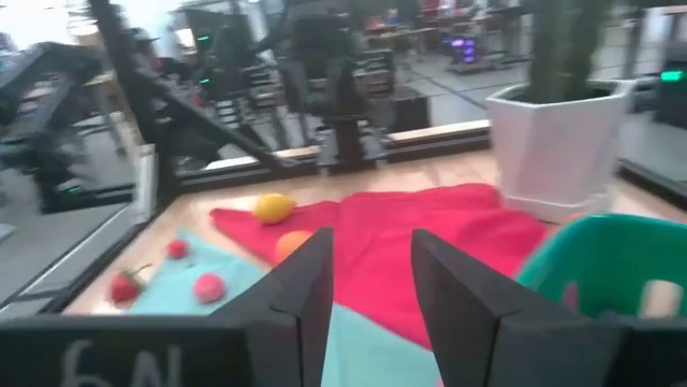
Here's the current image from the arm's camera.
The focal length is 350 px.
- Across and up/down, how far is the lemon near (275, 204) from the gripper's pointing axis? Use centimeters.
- The sideways and vertical offset from the gripper's axis to the lemon near (275, 204) is 10.6 cm to the left and 13.5 cm down.
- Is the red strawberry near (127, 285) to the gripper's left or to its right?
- Easy: left.
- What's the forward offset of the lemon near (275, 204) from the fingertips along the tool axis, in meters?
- Estimated 0.358 m.
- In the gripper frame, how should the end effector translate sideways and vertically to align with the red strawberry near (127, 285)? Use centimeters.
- The gripper should go 25.5 cm to the left and 18.2 cm down.
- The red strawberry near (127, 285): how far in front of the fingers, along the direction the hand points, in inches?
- About 9.2 in, forward only.
